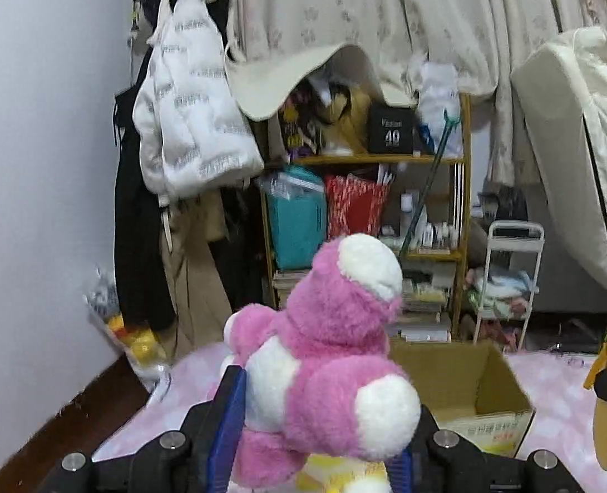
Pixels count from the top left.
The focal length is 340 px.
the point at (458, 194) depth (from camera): 1242 mm
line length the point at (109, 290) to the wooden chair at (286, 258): not in the image
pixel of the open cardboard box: (469, 390)
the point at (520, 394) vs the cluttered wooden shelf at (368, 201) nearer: the point at (520, 394)
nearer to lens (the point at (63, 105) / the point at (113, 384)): the point at (63, 105)
